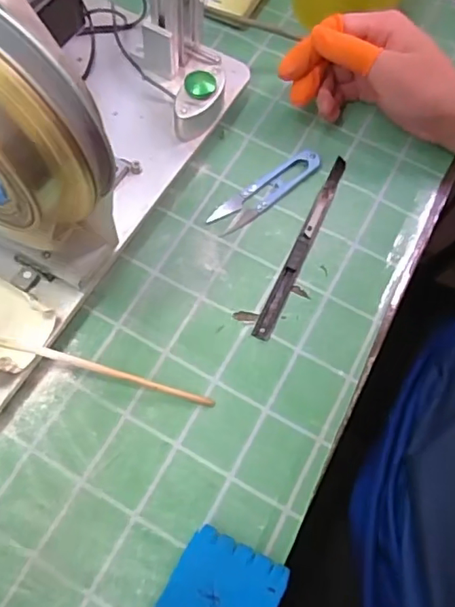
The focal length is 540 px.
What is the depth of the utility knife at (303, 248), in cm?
39.6
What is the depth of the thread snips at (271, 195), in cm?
41.2
